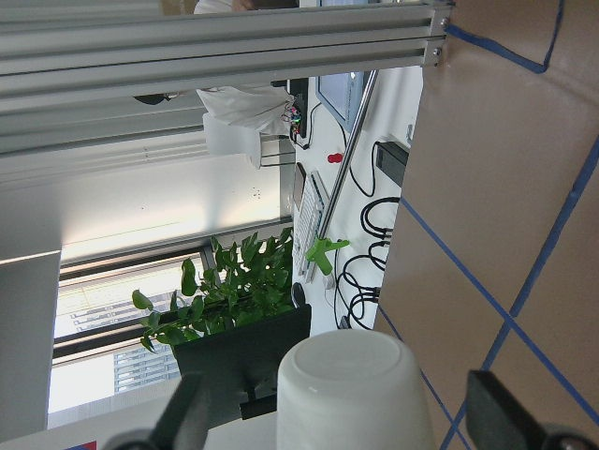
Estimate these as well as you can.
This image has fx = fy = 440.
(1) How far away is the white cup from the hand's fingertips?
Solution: Looks like 35mm.
